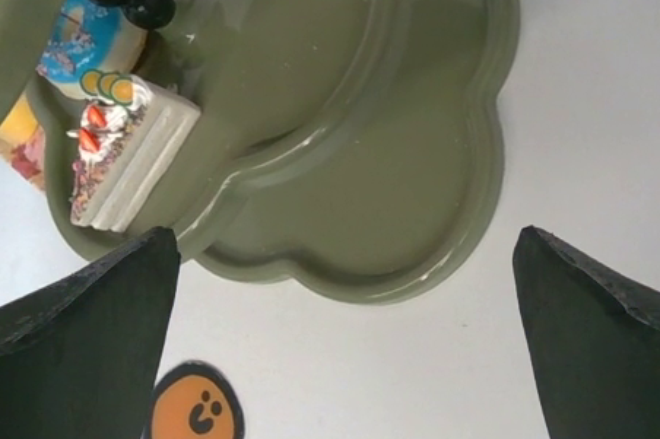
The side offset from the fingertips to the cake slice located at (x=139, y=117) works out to 9.1 centimeters to the left.
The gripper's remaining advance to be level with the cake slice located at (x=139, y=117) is 10.9 centimeters.
